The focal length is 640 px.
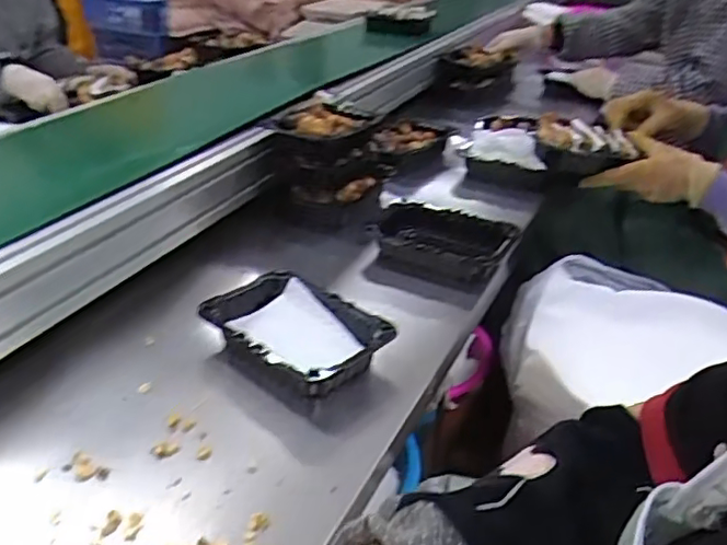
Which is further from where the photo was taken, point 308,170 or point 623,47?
point 623,47

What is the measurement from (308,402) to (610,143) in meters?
0.664

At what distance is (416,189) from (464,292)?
0.377 metres

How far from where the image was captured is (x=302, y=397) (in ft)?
2.010

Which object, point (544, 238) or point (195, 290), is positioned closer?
point (195, 290)

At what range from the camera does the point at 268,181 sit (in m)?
0.931

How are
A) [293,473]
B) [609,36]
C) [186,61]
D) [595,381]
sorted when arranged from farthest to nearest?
[609,36], [186,61], [595,381], [293,473]

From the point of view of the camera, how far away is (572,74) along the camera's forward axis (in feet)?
5.703

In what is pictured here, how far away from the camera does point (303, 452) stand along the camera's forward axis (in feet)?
1.824

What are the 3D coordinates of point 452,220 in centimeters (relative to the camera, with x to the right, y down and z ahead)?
(12.7, -7.4, 91.3)

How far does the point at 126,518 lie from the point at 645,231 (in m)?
0.880

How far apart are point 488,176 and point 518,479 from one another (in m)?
0.846

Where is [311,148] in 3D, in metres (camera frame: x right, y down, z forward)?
(-0.073, -0.176, 0.904)

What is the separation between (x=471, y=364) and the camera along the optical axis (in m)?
1.137

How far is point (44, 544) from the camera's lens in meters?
0.466

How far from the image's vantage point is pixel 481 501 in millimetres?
313

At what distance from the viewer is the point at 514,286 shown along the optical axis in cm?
102.9

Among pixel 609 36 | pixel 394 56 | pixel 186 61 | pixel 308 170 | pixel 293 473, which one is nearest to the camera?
pixel 293 473

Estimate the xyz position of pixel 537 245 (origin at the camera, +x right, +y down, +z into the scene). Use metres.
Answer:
(0.284, -0.044, 1.046)

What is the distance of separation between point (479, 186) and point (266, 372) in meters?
0.608

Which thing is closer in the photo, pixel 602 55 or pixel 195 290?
pixel 195 290

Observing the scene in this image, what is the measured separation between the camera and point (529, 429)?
2.788 ft
